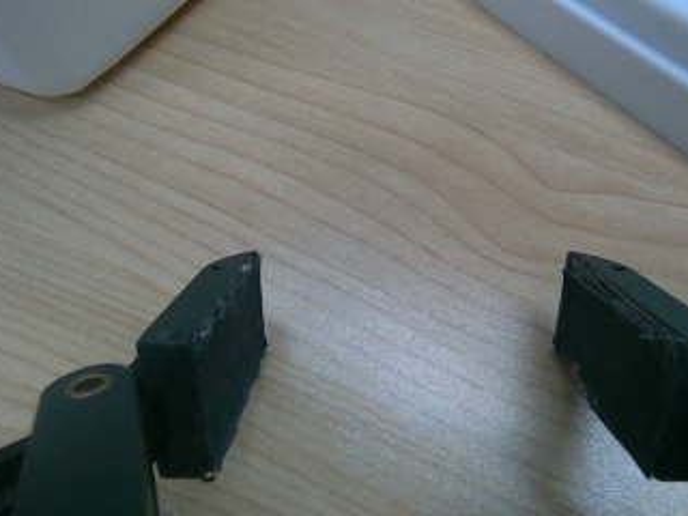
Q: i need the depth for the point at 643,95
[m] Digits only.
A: 0.131
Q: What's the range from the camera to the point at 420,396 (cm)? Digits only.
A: 10.2
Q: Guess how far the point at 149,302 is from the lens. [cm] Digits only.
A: 11.6
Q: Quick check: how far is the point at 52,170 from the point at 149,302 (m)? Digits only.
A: 0.055
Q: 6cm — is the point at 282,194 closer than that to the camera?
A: No
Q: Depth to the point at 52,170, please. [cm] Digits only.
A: 13.8
